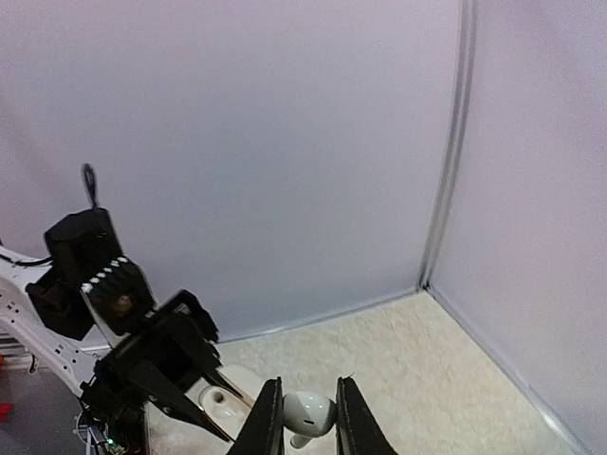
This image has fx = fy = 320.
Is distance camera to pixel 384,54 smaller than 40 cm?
no
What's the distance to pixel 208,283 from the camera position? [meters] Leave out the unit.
0.640
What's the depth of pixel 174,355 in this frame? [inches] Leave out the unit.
8.5
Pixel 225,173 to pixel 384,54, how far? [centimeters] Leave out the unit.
37.3
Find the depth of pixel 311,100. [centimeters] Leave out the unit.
54.4
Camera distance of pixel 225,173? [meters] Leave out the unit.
0.551
